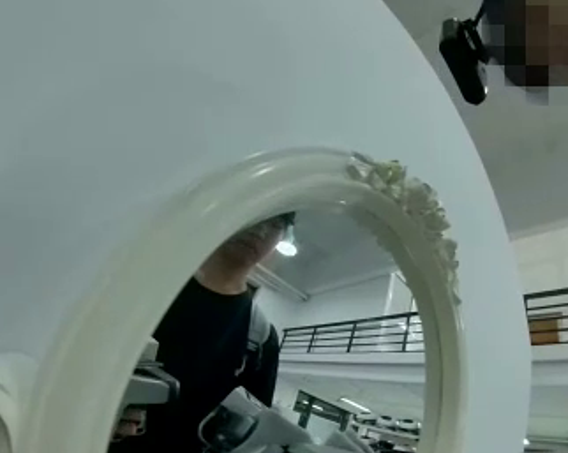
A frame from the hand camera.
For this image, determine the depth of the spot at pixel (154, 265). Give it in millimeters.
Around 168 millimeters.
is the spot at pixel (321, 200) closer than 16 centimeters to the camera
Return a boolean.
False
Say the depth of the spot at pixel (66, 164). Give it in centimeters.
Maybe 18.4 centimeters.
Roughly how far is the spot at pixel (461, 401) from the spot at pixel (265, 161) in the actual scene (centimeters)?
Looks like 46.2 centimeters.
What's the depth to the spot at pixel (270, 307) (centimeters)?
Close to 621.2 centimeters.
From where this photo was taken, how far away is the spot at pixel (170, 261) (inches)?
It's about 6.9 inches away.
